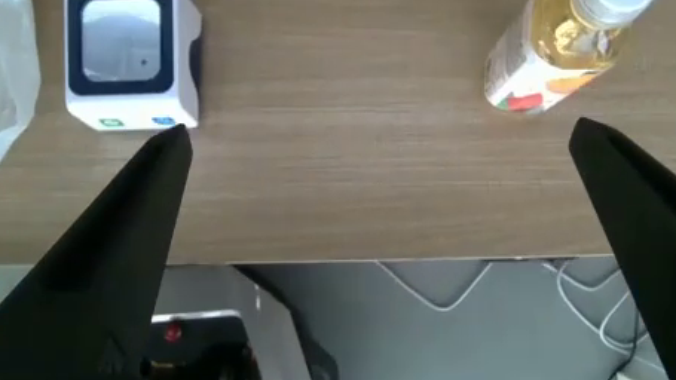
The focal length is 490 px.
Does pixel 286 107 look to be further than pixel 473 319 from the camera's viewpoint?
No

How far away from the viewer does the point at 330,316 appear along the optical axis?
1.121 metres

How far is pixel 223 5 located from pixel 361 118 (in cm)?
16.1

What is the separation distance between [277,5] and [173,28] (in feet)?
0.332

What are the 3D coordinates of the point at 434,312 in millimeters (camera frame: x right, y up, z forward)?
(220, -278, 1121)

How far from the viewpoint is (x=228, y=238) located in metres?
0.391

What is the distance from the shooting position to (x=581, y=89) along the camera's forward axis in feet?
1.337

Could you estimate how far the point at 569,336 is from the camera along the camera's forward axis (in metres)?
1.108

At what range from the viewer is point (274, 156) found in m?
0.401

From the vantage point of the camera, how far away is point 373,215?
0.393m

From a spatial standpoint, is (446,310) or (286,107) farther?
(446,310)

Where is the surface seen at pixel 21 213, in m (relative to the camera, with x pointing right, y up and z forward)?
(-0.258, -0.019, 0.395)

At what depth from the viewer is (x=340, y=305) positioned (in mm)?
1125

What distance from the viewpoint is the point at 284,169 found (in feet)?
1.312

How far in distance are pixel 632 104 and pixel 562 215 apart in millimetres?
117

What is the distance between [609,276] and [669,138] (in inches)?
33.01

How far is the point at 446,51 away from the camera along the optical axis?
1.360ft

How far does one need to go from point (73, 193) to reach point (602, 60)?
40.1 centimetres

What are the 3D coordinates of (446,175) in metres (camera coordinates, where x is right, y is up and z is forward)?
(0.089, 0.012, 0.398)

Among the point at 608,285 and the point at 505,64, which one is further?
the point at 608,285

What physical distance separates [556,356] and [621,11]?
40.67 inches
